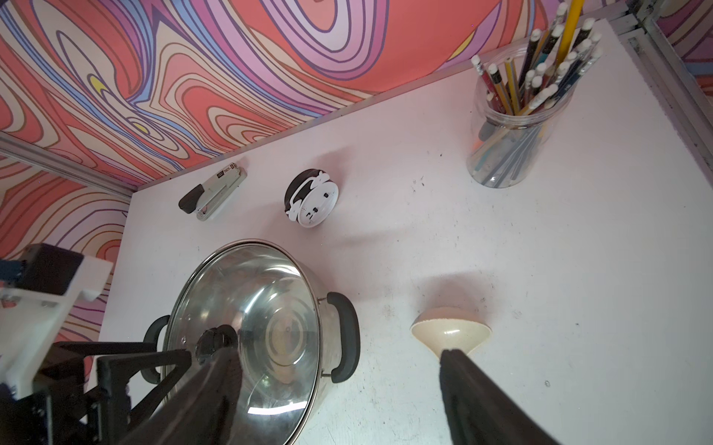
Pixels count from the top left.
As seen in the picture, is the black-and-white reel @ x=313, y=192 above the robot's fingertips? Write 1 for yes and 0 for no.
1.
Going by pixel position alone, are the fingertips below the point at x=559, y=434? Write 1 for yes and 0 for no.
0.
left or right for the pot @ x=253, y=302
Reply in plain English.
In this image, the pot @ x=253, y=302 sits on the gripper's left.
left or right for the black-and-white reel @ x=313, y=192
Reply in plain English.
In this image, the black-and-white reel @ x=313, y=192 sits on the gripper's left.
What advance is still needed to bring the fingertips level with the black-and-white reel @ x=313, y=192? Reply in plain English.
The forward offset of the black-and-white reel @ x=313, y=192 from the gripper's fingertips along the gripper's pointing direction is 30.3 cm.
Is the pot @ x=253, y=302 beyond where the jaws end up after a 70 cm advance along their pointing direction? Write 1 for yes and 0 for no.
0
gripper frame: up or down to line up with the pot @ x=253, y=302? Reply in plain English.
In the gripper frame, pointing straight at the pot @ x=253, y=302 requires the gripper to move down.
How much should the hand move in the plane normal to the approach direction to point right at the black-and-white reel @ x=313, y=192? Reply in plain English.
To center the black-and-white reel @ x=313, y=192 on the tool axis, the gripper moves 5.1 cm to the left and 4.7 cm down.
